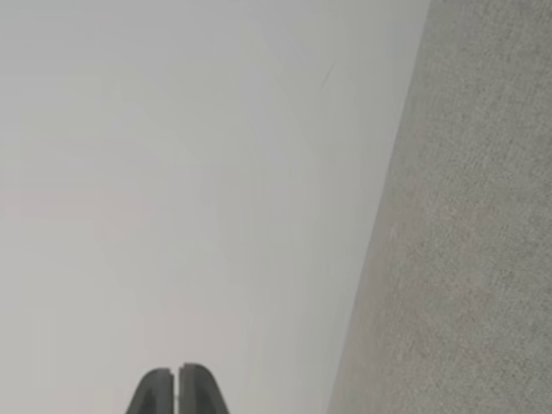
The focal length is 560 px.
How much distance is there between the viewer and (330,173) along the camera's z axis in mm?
612

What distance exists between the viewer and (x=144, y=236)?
1.860ft

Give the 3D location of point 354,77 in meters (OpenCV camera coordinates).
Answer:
(0.071, -0.120, 0.582)

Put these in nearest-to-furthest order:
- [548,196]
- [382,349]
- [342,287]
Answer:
[548,196] → [382,349] → [342,287]

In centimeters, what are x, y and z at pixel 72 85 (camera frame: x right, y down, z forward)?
(-18.5, -11.2, 51.1)

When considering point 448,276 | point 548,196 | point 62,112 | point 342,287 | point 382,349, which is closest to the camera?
point 548,196

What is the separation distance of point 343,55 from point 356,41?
0.016 meters

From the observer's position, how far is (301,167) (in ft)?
1.975

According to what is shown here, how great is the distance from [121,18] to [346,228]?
1.018 ft

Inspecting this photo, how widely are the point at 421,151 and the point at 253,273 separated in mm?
302

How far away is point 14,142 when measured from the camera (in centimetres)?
50.9

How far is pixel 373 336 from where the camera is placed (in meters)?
0.395

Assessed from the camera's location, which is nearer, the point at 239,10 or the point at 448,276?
the point at 448,276

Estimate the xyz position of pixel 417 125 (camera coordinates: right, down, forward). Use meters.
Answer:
(0.082, -0.047, 0.370)

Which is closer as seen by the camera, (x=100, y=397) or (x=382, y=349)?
(x=382, y=349)

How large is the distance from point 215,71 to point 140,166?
0.113 m

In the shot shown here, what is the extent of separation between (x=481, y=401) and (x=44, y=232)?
1.402 ft

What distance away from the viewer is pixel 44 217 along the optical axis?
1.748ft

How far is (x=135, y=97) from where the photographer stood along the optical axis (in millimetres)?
537

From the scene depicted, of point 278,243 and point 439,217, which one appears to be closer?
point 439,217

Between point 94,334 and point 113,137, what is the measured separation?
0.212 meters

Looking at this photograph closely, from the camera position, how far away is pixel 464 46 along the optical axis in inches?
12.77

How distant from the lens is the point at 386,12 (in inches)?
22.17
